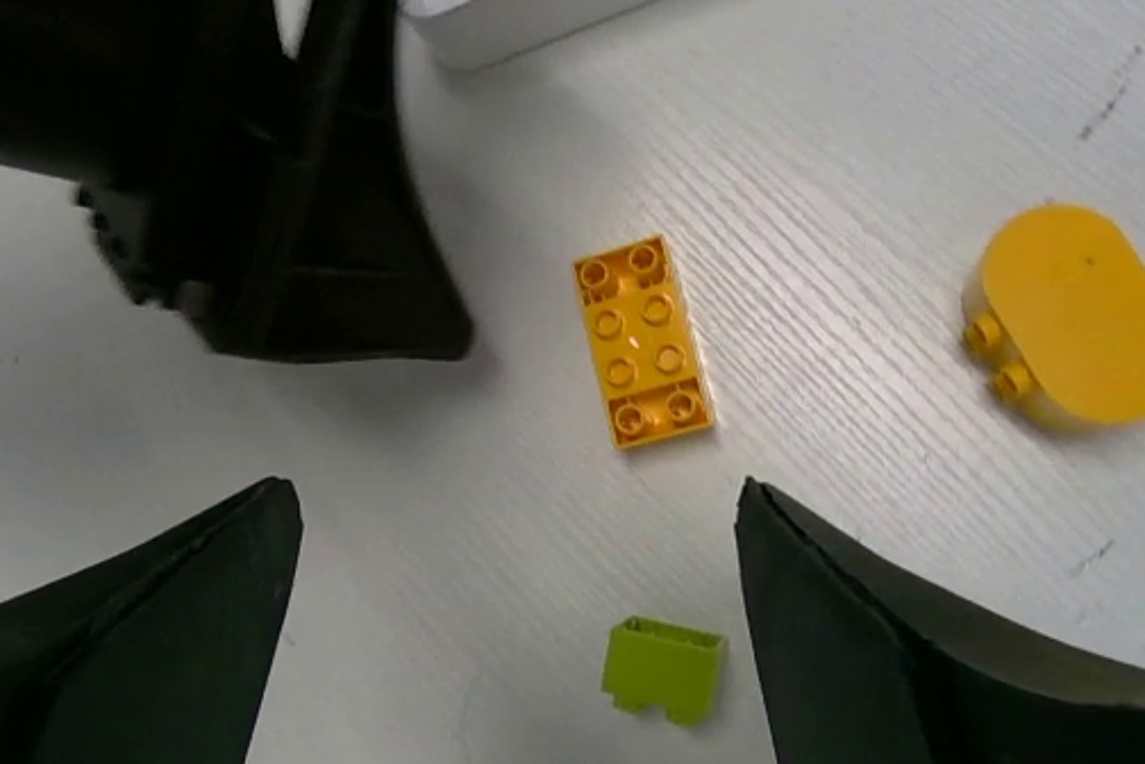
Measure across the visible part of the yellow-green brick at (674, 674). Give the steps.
Real size ≈ 3.3 cm
Endpoints: (604, 660), (718, 683)
Size in the image = √((718 − 604)² + (683 − 660)²) = 116 px
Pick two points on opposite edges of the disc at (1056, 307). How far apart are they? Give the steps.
Real size ≈ 6.2 cm
Endpoints: (1003, 227), (1132, 422)
Size in the image = √((1132 − 1003)² + (422 − 227)²) = 234 px
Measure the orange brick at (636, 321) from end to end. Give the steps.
Real size ≈ 6.3 cm
Endpoints: (617, 247), (666, 437)
Size in the image = √((666 − 617)² + (437 − 247)²) = 196 px
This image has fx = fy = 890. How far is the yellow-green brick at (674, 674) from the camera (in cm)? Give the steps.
Depth = focal length × real size / size in the image = 890 × 3.3 / 116 = 25.3 cm
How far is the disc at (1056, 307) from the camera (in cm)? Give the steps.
Depth = focal length × real size / size in the image = 890 × 6.2 / 234 = 23.6 cm
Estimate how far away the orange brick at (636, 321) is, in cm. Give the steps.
Depth = focal length × real size / size in the image = 890 × 6.3 / 196 = 28.6 cm
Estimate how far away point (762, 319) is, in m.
0.289
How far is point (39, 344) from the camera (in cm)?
36.4
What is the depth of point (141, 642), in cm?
9.3
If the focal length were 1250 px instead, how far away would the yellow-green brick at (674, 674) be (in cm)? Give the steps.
Depth = focal length × real size / size in the image = 1250 × 3.3 / 116 = 35.6 cm
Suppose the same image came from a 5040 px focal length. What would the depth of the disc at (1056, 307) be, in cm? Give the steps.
Depth = focal length × real size / size in the image = 5040 × 6.2 / 234 = 133.5 cm
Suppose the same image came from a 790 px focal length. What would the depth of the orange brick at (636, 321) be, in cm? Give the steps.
Depth = focal length × real size / size in the image = 790 × 6.3 / 196 = 25.4 cm
